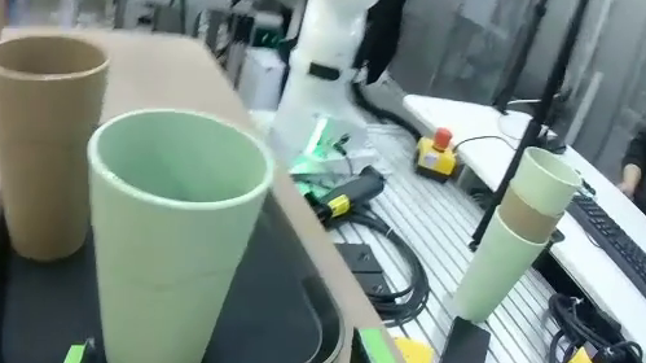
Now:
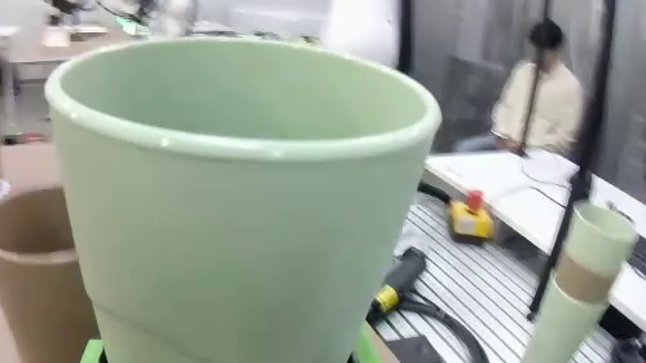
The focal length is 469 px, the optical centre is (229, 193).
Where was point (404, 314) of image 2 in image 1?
[354, 225]
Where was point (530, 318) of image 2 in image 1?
[471, 247]
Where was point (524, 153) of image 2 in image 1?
[504, 111]
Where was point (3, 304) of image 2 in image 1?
out of view
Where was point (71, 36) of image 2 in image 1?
out of view
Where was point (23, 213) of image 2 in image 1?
[24, 55]
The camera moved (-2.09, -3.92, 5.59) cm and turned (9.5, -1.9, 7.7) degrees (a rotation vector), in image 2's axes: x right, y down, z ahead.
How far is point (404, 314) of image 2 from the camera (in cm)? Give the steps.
Match in image 1: (354, 225)
Lens distortion: too large to triangulate
Depth ≈ 63.7 cm
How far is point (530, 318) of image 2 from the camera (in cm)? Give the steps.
Match in image 1: (471, 247)
Lens distortion: too large to triangulate
Depth ≈ 52.5 cm
